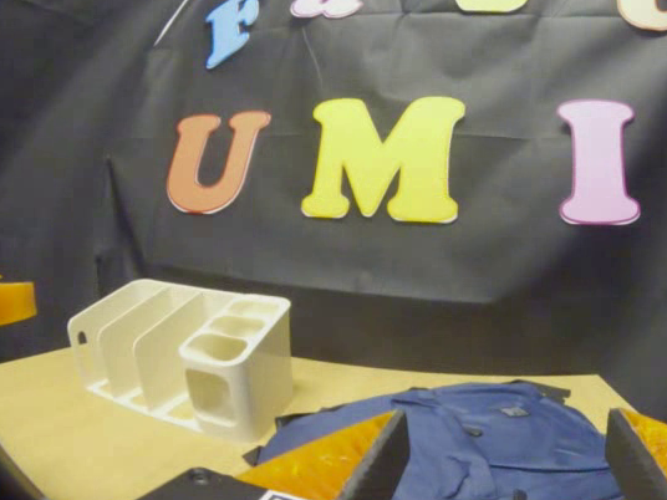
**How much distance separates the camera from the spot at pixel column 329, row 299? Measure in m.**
About 0.874 metres from the camera.

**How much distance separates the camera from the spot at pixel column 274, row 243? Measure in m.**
About 0.939 metres from the camera.

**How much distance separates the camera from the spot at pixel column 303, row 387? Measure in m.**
About 0.749 metres from the camera.

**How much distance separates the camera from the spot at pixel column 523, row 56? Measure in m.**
About 0.769 metres from the camera.

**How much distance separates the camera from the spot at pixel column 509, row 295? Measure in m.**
About 0.727 metres from the camera.

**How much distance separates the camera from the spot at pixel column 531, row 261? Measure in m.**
About 0.707 metres from the camera.

